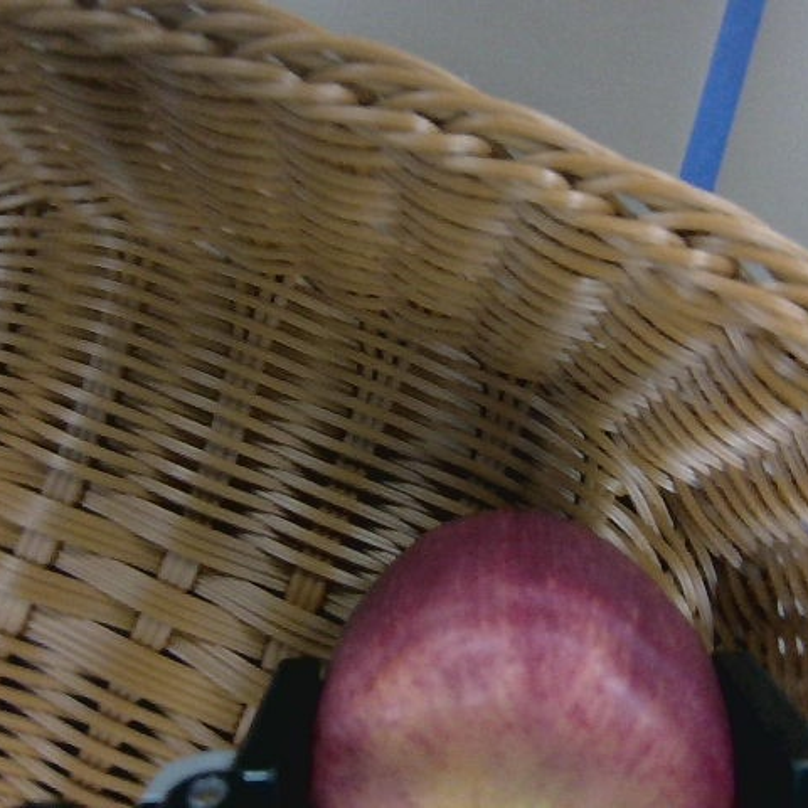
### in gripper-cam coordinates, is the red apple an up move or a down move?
Camera frame says up.

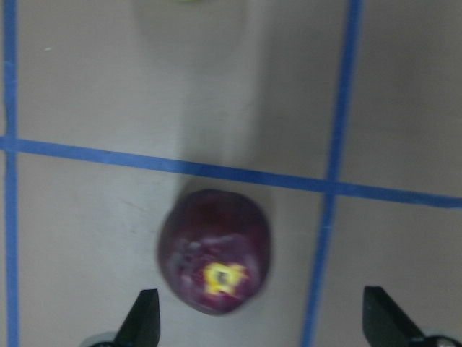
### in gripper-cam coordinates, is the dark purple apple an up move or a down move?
Camera frame says up.

